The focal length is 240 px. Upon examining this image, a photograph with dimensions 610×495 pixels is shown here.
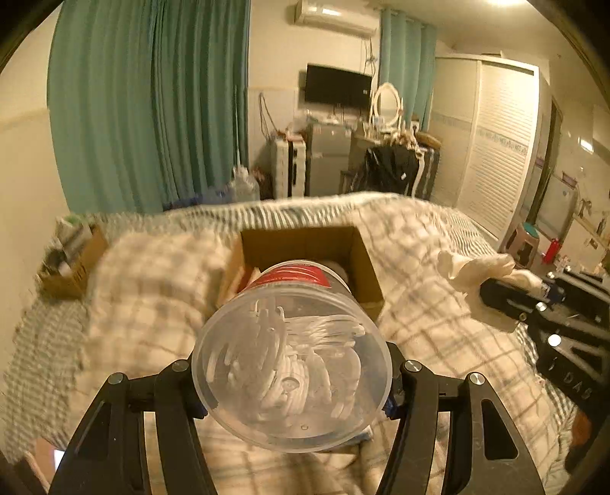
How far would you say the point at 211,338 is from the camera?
72 mm

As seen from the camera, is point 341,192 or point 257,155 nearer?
point 341,192

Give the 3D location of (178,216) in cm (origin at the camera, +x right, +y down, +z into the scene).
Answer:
(-34.6, -13.1, 62.5)

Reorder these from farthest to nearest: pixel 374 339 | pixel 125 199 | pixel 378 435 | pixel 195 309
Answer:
pixel 125 199
pixel 195 309
pixel 378 435
pixel 374 339

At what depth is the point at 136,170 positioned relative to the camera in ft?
4.532

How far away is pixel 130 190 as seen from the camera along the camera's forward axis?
1282 millimetres

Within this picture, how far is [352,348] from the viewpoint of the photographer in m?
0.074

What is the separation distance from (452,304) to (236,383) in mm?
367

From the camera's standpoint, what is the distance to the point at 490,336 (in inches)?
9.14

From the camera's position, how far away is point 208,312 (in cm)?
33.9

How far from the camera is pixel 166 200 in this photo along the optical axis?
2.106 m

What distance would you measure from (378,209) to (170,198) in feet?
7.428

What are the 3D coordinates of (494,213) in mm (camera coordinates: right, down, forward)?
(2084, -491, 1773)

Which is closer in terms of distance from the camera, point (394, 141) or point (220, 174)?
point (394, 141)

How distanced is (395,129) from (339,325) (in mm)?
2818

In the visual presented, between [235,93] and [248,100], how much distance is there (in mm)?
157

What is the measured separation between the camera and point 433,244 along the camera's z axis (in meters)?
0.452

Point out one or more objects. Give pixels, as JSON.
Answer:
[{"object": "clear plastic jar", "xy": [292, 366]}]
